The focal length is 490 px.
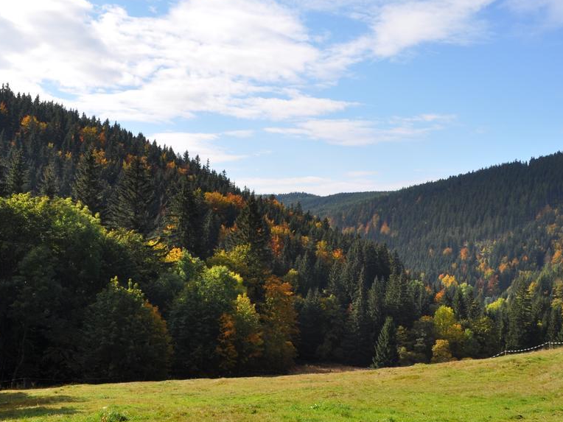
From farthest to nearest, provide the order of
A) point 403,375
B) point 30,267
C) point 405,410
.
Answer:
point 30,267 → point 403,375 → point 405,410

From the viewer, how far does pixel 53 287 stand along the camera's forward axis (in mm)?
60481

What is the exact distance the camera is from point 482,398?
36.3m

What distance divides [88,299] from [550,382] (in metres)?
57.2

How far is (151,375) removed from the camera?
64.7m

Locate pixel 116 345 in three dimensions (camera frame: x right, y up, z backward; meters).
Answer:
(-20.64, -16.75, -61.45)

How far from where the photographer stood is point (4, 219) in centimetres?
6151

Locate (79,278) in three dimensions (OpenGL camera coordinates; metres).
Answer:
(-28.90, -9.62, -69.84)

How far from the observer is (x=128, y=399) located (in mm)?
34651

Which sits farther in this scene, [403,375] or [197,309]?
[197,309]

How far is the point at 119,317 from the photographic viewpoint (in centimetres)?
6259

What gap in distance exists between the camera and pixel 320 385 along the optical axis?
4485 centimetres

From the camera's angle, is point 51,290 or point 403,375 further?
point 51,290

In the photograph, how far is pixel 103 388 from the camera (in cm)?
4342

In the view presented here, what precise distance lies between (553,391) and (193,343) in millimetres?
51834

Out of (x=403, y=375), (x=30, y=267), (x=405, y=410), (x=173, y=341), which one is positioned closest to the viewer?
(x=405, y=410)

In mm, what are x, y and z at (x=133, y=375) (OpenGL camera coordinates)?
(-19049, -21015, -62991)

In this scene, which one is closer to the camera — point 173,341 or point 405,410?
point 405,410

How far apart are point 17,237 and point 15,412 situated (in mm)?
39099

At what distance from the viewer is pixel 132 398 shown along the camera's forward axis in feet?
117

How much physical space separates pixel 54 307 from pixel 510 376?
5370 centimetres

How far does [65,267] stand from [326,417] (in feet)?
171

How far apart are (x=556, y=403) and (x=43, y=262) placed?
56418 mm
